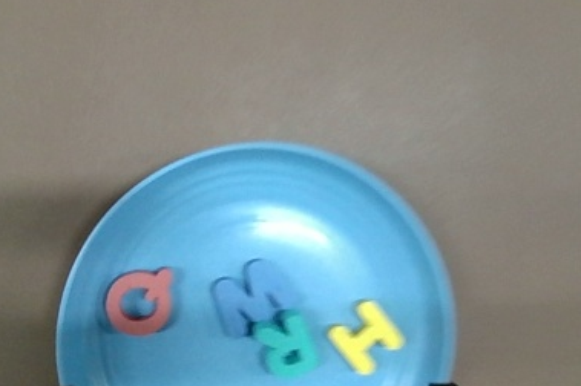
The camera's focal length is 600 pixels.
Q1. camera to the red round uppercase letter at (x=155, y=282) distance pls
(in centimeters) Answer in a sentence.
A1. In this image, the depth of the red round uppercase letter at (x=155, y=282) is roughly 30.4 centimeters.

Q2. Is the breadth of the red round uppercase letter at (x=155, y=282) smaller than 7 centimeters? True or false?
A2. true

